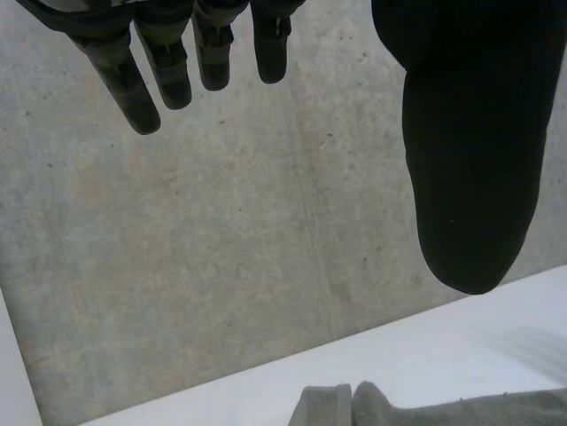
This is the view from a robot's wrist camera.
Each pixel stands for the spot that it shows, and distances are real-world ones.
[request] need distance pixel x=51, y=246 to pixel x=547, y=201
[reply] Close to 1094 millimeters.
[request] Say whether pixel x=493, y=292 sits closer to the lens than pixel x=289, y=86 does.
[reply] No.
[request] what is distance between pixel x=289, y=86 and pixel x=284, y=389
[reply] It's about 569 millimeters.
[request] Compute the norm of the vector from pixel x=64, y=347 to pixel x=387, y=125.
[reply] roughly 768 millimeters
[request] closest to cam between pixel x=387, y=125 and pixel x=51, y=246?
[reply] That's pixel x=51, y=246.
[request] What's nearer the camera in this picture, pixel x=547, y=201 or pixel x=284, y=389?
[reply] Pixel x=284, y=389 is the nearer one.
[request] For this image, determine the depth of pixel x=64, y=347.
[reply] Depth: 630 millimeters.
